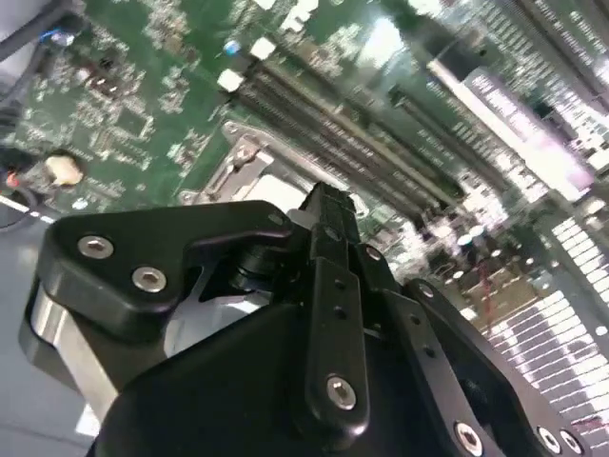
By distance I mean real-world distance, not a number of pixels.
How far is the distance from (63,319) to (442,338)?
9.2 cm

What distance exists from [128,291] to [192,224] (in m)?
0.029

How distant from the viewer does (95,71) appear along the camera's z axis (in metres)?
0.196

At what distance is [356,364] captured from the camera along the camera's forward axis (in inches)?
2.85

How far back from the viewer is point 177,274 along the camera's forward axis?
0.077 m

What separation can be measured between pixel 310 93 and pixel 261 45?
0.114 feet

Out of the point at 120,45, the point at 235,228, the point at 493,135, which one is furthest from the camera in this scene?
the point at 493,135

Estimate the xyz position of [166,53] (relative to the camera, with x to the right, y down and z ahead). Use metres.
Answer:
(-0.070, -0.088, 0.191)

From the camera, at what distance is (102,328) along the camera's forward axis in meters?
0.070

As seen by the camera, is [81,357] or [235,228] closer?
[81,357]

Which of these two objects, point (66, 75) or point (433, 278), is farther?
point (433, 278)

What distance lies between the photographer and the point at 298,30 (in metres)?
0.181

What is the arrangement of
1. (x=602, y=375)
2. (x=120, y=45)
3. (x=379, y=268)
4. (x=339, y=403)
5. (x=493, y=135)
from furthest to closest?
(x=602, y=375) → (x=493, y=135) → (x=120, y=45) → (x=379, y=268) → (x=339, y=403)

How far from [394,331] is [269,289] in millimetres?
40

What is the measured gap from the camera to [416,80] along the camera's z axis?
198 millimetres

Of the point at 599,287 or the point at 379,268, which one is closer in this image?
the point at 379,268

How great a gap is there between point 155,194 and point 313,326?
0.199m

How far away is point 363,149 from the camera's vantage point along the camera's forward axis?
223mm

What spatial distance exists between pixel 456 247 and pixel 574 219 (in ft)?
0.243

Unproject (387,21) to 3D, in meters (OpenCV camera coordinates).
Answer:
(0.041, -0.099, 0.181)

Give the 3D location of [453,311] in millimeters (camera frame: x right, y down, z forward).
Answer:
(46, 27, 116)

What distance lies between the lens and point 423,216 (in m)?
0.255

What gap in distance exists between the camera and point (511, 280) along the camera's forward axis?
265 millimetres
